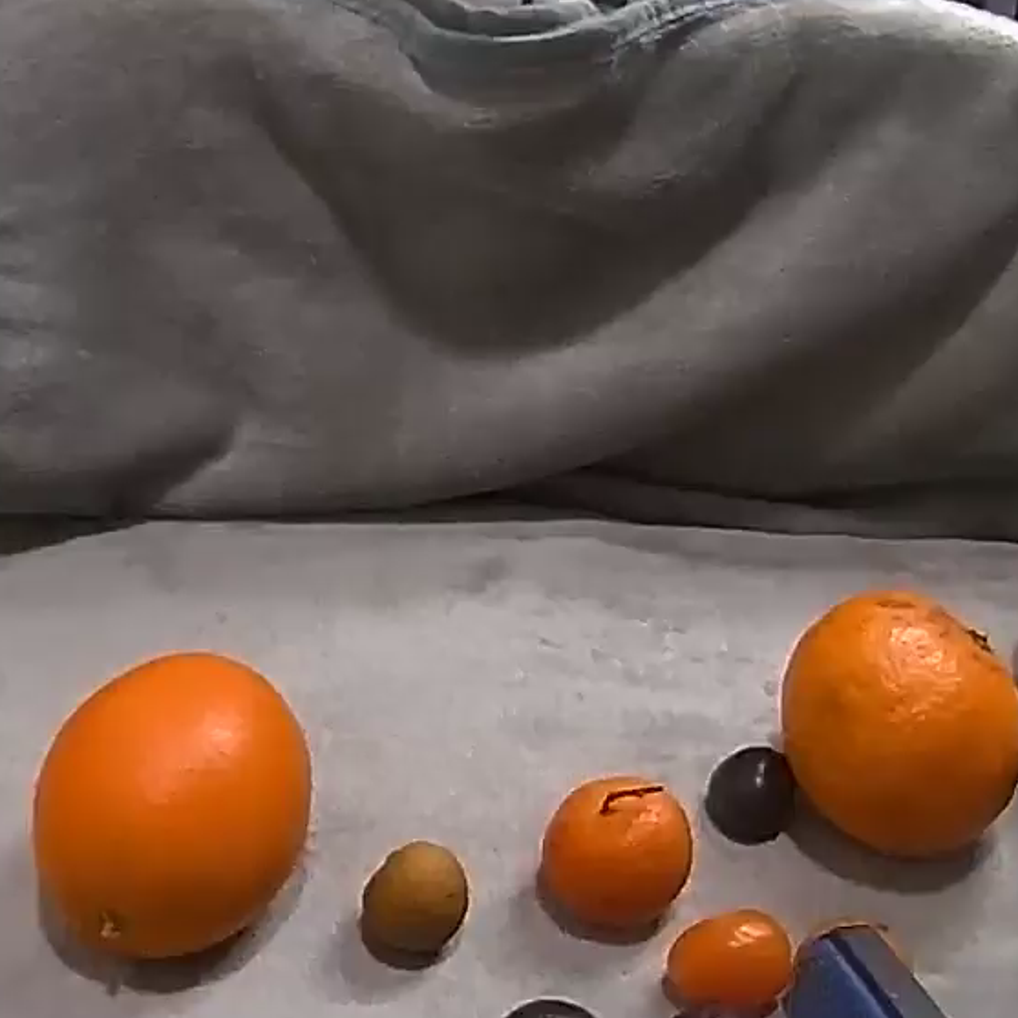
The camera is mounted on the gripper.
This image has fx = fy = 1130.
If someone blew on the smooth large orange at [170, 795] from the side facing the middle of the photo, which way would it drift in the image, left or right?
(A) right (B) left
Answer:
B
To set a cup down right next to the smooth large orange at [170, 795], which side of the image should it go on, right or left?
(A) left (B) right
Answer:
A
